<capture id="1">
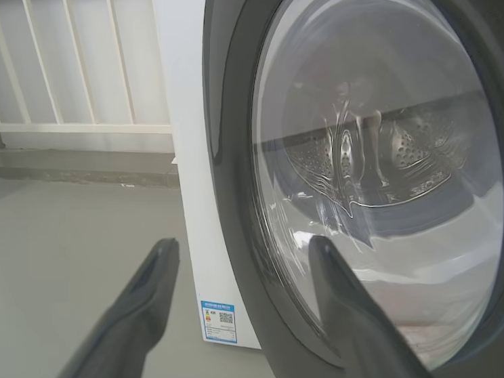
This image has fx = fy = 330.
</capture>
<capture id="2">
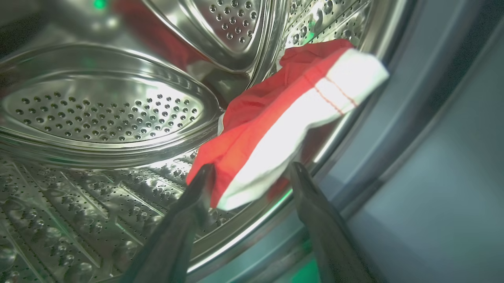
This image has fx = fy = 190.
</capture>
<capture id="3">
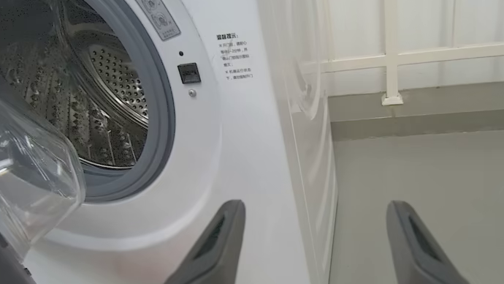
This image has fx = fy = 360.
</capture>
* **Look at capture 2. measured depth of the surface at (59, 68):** 0.8 ft
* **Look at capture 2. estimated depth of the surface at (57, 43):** 0.8 ft
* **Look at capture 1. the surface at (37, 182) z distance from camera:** 5.0 ft
